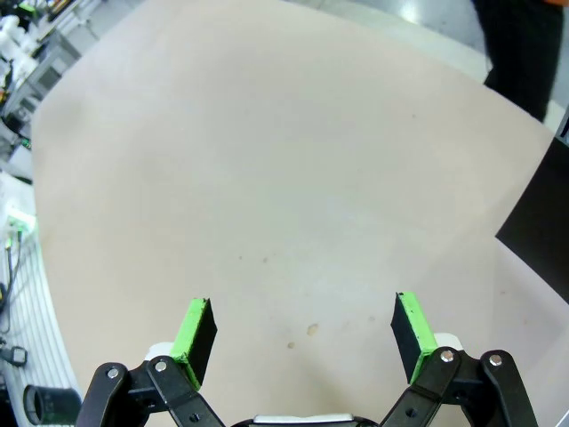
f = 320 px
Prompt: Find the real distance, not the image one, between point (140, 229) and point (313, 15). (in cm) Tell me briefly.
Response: Point (313, 15) lies at a distance from point (140, 229) of about 40.6 cm.

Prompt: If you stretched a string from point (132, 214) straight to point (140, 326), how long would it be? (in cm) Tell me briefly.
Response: From point (132, 214) to point (140, 326) it is 14.7 cm.

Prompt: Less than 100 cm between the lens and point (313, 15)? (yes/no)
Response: Yes

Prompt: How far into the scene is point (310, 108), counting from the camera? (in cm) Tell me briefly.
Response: The distance between the lens and point (310, 108) is 36.1 cm.

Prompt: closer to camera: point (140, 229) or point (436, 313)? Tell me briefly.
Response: Depth-wise, of point (140, 229) and point (436, 313), the nearer is point (436, 313).

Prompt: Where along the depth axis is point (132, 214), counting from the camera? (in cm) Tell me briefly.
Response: Looking through the camera, point (132, 214) is about 38.9 cm away.

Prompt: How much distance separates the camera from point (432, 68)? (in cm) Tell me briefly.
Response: From the lens, point (432, 68) is about 32.9 cm away.

